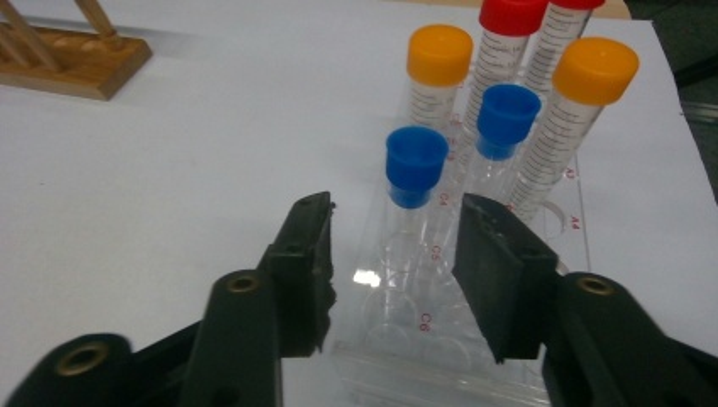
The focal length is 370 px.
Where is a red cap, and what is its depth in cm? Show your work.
Position in the image: (510, 17)
Opposite edges: (480, 18), (542, 18)
Span in the image = 542 - 480 = 62 px
Physical span ≈ 2.0 cm
Depth = focal length · physical span / span in the image = 370 · 2.0 / 62 = 11.9 cm
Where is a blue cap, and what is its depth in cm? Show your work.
Position in the image: (417, 148)
Opposite edges: (417, 126), (417, 206)
Span in the image = 206 - 126 = 80 px
Physical span ≈ 2.3 cm
Depth = focal length · physical span / span in the image = 370 · 2.3 / 80 = 10.6 cm
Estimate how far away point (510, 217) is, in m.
0.086
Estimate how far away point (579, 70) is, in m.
0.107
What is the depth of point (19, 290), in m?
0.206
